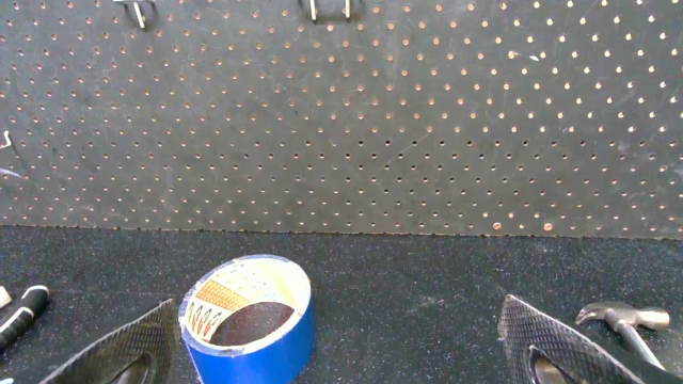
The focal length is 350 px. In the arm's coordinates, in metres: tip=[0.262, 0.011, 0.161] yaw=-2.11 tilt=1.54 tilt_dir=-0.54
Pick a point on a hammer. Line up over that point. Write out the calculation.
Hammer: at (626, 322)
Going straight down, the gripper lands: below the image
Error right in the image ≈ 0.208 m
Error up in the image ≈ 0.110 m
Image right, in the arm's axes = (cos(yaw), sin(yaw)) = (cos(-2.11), sin(-2.11)) = (-0.513, -0.858)
Image up, in the arm's axes = (-sin(yaw), cos(yaw)) = (0.858, -0.513)
Move = error right × image right + error up × image up = 0.208 × (-0.513, -0.858) + 0.110 × (0.858, -0.513) = (-0.012, -0.235) m
Target = tip + move = (0.262, 0.011) + (-0.012, -0.235) = (0.250, -0.224) m
Distance to move = √((-0.012)² + (-0.235)²) = 0.235 m
Lined up to begin with (within 0.02 m)? 0.235 ≥ 0.02, so no
